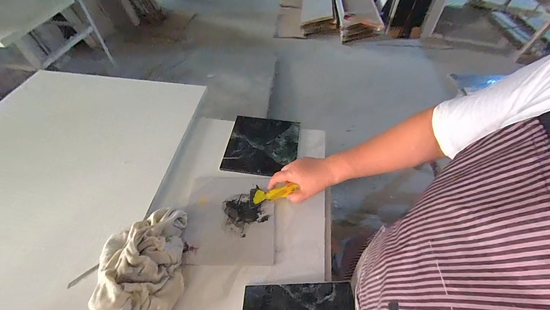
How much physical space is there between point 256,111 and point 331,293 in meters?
2.22

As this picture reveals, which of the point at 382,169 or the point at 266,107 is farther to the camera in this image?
the point at 266,107

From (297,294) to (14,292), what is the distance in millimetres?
788

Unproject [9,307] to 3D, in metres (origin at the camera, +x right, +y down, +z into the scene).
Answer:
(-0.707, 0.406, 0.622)

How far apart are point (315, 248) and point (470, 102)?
0.37 meters

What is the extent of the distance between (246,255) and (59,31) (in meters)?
2.73

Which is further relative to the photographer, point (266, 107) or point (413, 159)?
point (266, 107)

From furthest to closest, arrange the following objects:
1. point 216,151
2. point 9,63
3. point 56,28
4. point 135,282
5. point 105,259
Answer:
point 56,28 → point 9,63 → point 216,151 → point 105,259 → point 135,282

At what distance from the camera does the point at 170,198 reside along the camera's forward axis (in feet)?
1.78

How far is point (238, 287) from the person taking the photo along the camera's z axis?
44.7 cm

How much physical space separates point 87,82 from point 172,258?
24.99 inches

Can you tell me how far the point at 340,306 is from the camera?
0.39 meters

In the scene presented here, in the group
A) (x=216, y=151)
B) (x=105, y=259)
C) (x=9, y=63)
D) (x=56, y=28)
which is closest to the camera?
(x=105, y=259)

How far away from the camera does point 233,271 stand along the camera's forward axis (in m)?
0.47

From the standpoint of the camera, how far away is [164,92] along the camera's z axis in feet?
2.51

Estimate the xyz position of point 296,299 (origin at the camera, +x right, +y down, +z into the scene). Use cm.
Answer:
(3.7, 25.1, 40.7)

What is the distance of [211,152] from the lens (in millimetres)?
619

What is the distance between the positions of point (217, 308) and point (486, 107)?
0.52 m

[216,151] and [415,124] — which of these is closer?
[415,124]

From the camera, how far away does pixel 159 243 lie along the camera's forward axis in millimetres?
430

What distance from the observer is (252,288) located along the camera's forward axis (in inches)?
16.89

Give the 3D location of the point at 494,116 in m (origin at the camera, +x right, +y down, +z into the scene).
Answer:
(0.256, -0.045, 0.272)

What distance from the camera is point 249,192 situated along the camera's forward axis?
1.832 feet
